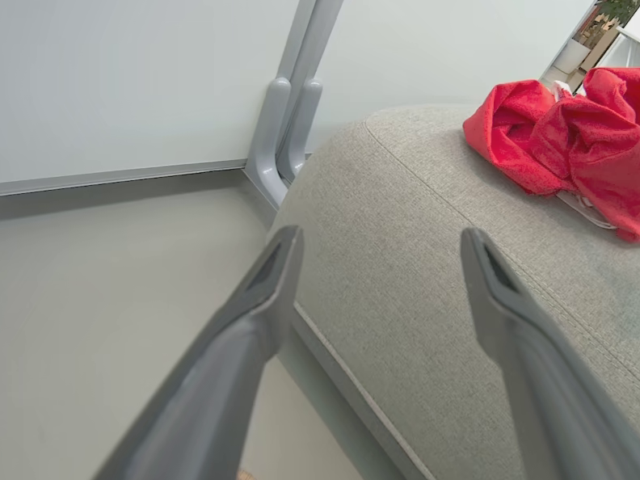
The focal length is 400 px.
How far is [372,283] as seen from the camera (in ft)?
1.24

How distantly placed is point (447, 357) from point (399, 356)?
51 mm

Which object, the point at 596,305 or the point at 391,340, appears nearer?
the point at 596,305

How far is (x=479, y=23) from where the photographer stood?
2.653 ft

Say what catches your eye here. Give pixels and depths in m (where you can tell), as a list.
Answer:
- grey post (292, 111): 0.690 m
- seat (539, 305)
- clothing (579, 143): 0.303 m

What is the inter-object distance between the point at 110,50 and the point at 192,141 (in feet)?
0.59

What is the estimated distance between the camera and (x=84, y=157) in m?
0.54

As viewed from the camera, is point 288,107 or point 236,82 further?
point 288,107

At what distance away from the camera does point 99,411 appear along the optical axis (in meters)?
0.44

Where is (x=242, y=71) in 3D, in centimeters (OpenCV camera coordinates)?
(-11.2, -24.5, 57.6)

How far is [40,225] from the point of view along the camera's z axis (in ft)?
1.86

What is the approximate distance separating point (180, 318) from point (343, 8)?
51.2cm

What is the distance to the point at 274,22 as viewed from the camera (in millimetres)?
545

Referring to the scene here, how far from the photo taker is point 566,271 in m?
0.30

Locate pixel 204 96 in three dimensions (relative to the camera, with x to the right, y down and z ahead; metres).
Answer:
(-0.163, -0.204, 0.571)

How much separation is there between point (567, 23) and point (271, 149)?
0.99 m

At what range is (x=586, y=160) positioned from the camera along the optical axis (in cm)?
29.7

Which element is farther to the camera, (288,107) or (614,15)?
(614,15)
